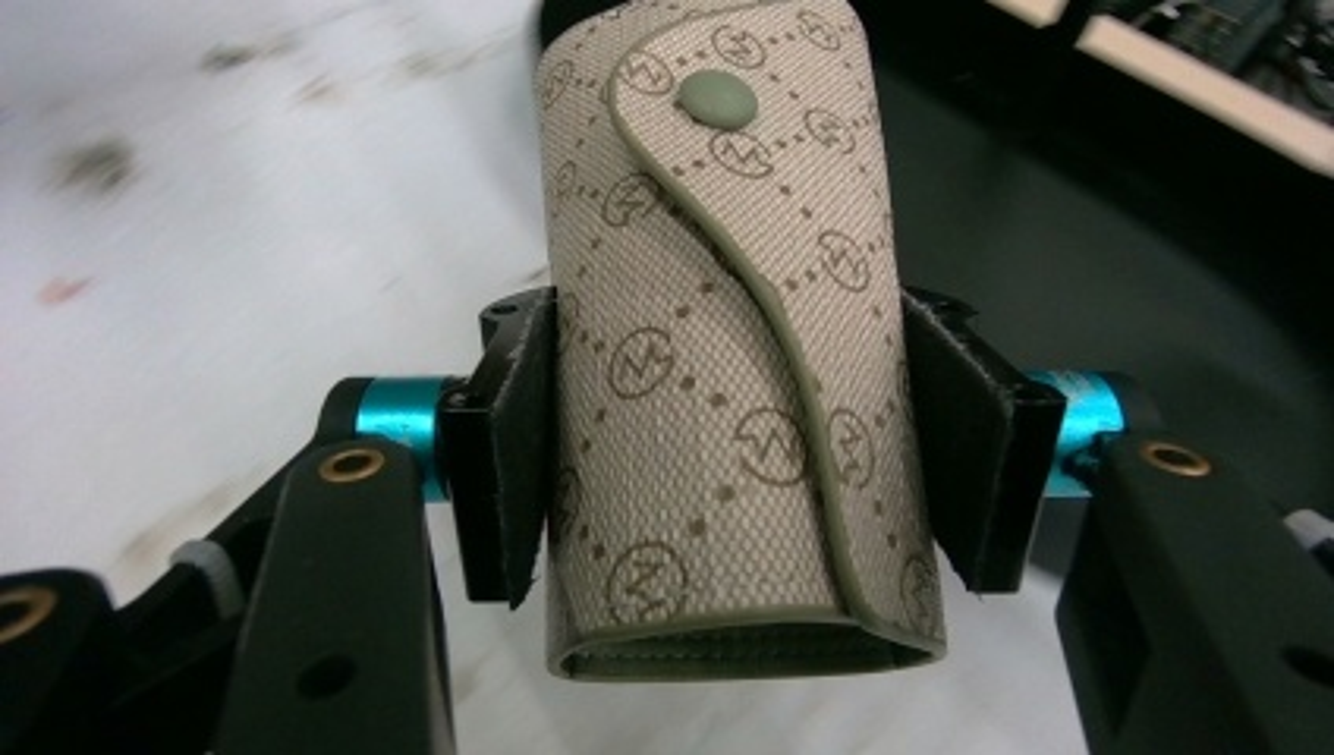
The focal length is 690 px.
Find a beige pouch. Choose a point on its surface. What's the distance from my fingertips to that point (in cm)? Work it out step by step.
Where the fingertips would meet: pixel (720, 416), depth ≈ 11.2 cm
Beige pouch: pixel (744, 564), depth ≈ 7.7 cm
Ahead = object depth − fingertip depth = 7.7 − 11.2 = -3.5 cm
Right of the fingertips ≈ 0.0 cm
Down from the fingertips ≈ 1.5 cm
Straight-line distance = √(ahead² + right² + down²) = √((-3.5)² + 0.0² + 1.5²) = 3.8 cm
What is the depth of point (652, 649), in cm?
9.9
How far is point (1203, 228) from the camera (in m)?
0.219
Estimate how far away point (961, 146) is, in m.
0.243
